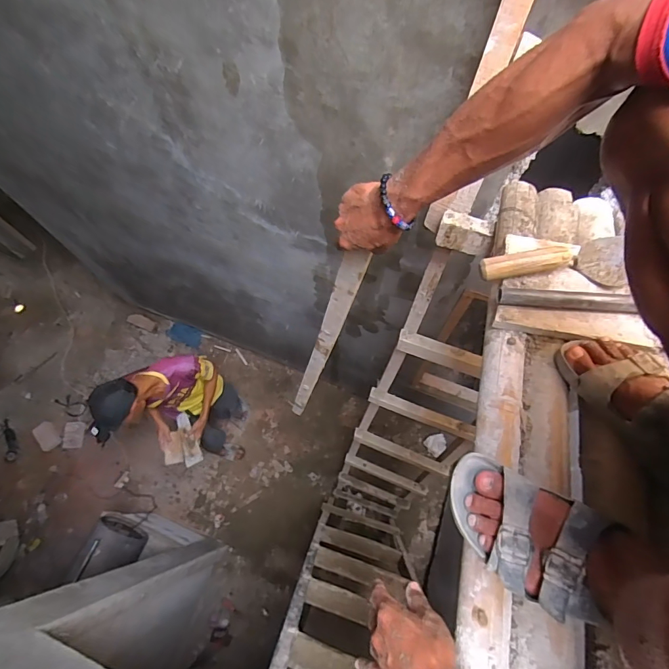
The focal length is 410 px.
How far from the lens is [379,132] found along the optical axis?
937 millimetres

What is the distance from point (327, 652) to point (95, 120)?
1.77 metres

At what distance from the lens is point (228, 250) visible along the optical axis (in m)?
1.87

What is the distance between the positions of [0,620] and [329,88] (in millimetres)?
1598

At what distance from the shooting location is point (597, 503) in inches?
19.61

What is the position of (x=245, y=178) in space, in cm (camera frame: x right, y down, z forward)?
(-28.6, -50.2, 132.0)

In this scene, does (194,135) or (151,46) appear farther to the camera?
(194,135)

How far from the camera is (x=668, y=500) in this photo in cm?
47.8

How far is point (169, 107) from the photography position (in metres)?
1.17

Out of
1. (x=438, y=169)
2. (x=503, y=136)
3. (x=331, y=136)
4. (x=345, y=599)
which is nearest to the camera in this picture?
(x=503, y=136)

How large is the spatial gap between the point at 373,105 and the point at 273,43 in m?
0.24

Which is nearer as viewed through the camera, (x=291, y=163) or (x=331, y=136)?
(x=331, y=136)

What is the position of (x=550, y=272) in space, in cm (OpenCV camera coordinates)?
(32.8, -9.4, 62.3)

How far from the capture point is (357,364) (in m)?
2.60

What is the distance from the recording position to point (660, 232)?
12.21 inches

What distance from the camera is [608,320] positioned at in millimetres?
584

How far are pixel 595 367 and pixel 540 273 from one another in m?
0.16

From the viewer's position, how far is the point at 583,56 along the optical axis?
0.29 metres

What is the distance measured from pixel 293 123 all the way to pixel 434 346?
67.9cm

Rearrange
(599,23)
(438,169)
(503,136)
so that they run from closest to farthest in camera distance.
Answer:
1. (599,23)
2. (503,136)
3. (438,169)

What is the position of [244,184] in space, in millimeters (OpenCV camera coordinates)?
(-296, -495, 1349)

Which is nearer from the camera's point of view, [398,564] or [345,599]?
[345,599]

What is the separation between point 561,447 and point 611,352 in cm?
15.4
